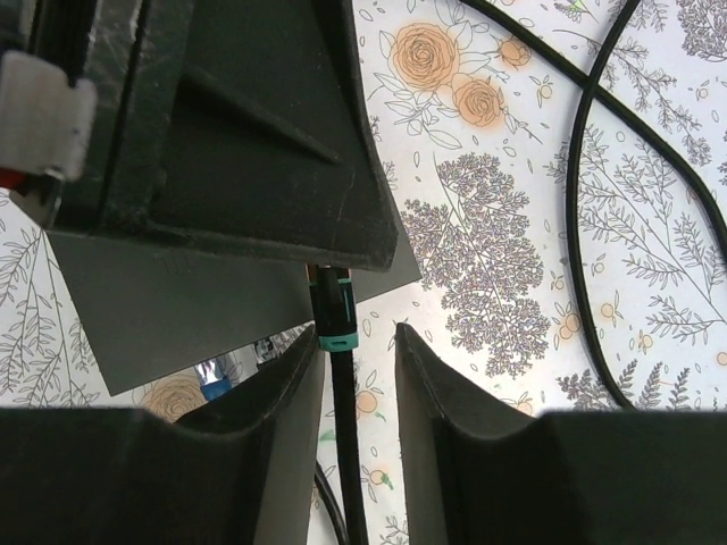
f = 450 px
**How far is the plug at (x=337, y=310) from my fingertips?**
1.2in

